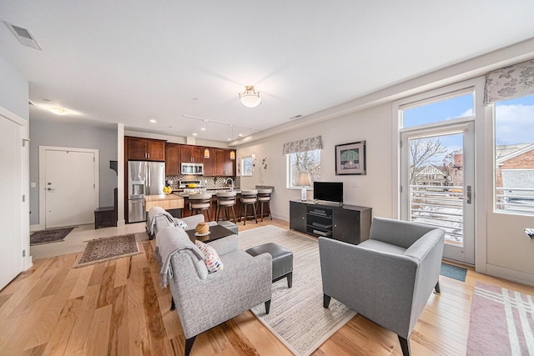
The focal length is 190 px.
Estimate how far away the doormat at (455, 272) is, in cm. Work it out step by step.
Edge pixels: (440, 268), (466, 275)
Real size ≈ 36.7 cm
Size in the image = √((466 − 440)² + (275 − 268)²) = 27 px
Distance from the camera = focal length × real size ÷ size in the image = 190 × 36.7 ÷ 27 = 258.3 cm
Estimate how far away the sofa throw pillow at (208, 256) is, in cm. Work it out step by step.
Edge pixels: (196, 240), (212, 272)
Real size ≈ 30.5 cm
Size in the image = √((212 − 196)² + (272 − 240)²) = 36 px
Distance from the camera = focal length × real size ÷ size in the image = 190 × 30.5 ÷ 36 = 161.0 cm
